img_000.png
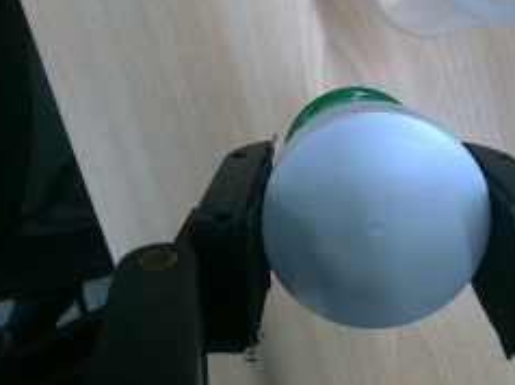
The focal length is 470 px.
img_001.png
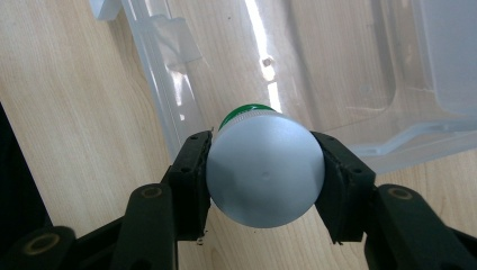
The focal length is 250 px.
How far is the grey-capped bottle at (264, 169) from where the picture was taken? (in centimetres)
The grey-capped bottle at (264, 169) sits about 8.1 centimetres away.

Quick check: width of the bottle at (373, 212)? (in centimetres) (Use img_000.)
4.0 centimetres or so.

